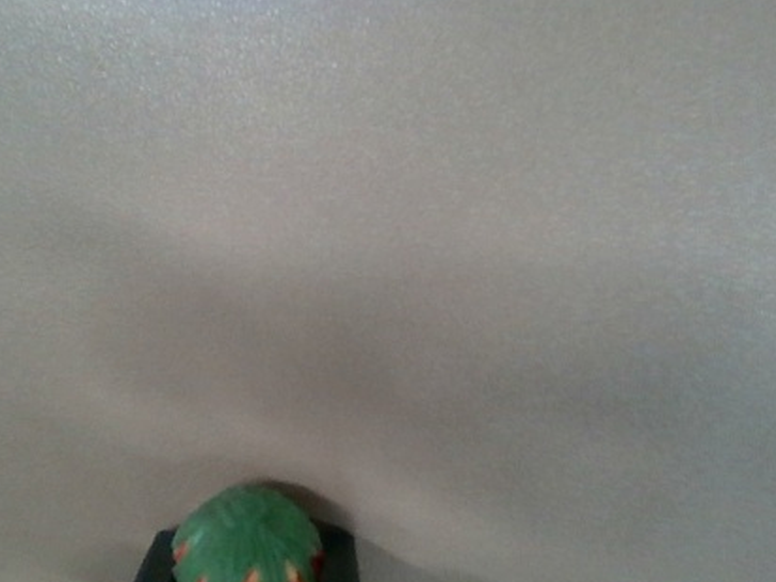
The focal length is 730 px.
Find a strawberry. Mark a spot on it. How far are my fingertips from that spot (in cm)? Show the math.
Where the fingertips would meet: at (258, 577), depth ≈ 16.4 cm
Strawberry: at (249, 549), depth ≈ 13.1 cm
Forward = object depth − fingertip depth = 13.1 − 16.4 = -3.3 cm
Right of the fingertips ≈ 0.1 cm
Down from the fingertips ≈ -1.7 cm
Straight-line distance = √(forward² + right² + down²) = √((-3.3)² + 0.1² + (-1.7)²) = 3.7 cm
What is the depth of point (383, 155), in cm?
14.0
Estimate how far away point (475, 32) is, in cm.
13.4
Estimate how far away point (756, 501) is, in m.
0.146
